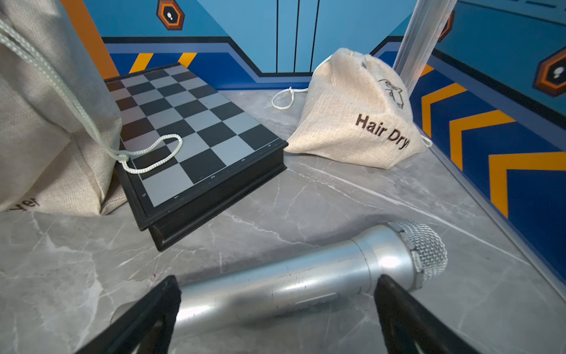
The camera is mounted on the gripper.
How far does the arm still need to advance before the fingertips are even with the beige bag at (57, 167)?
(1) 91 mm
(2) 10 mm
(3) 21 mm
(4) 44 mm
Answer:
1
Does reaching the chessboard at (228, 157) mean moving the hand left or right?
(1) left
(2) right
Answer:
1
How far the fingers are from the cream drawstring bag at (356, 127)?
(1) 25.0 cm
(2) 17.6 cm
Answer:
2
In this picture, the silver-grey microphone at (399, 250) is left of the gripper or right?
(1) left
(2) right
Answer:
2
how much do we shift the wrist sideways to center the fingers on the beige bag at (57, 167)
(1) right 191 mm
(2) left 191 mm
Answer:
2
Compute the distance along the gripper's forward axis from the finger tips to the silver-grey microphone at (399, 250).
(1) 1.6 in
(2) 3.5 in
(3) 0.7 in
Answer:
1
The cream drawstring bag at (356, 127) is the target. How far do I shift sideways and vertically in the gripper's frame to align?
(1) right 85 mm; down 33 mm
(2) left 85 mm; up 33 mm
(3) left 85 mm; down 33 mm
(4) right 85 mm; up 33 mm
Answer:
4
